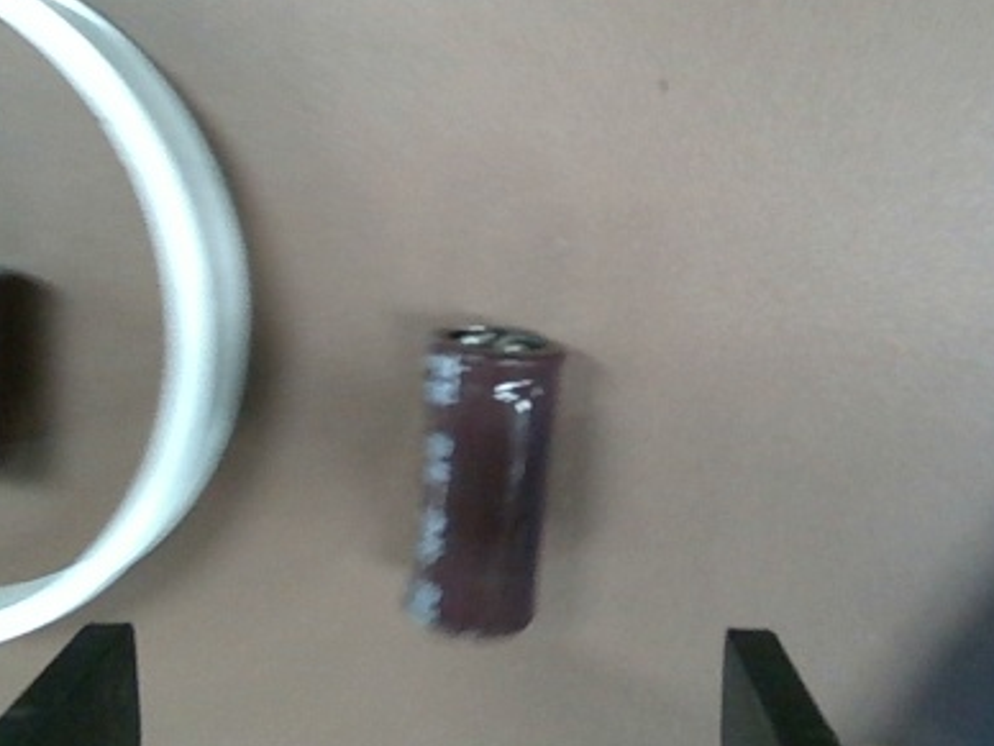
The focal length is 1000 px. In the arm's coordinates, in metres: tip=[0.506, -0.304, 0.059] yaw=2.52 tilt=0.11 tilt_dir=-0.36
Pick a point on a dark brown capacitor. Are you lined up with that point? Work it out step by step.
Dark brown capacitor: pixel (490, 478)
Going straight down, the gripper lands at: (464, 583)
Error right in the image ≈ 0.006 m
Error up in the image ≈ 0.023 m
Image right, in the arm's axes = (cos(yaw), sin(yaw)) = (cos(2.52), sin(2.52)) = (-0.813, 0.582)
Image up, in the arm's axes = (-sin(yaw), cos(yaw)) = (-0.582, -0.813)
Move = error right × image right + error up × image up = 0.006 × (-0.813, 0.582) + 0.023 × (-0.582, -0.813) = (-0.018, -0.015) m
Goal = tip + move = (0.506, -0.304) + (-0.018, -0.015) = (0.488, -0.319) m
Length of the move = √((-0.018)² + (-0.015)²) = 0.023 m
Lined up (within 0.02 m)? 0.023 ≥ 0.02, so no
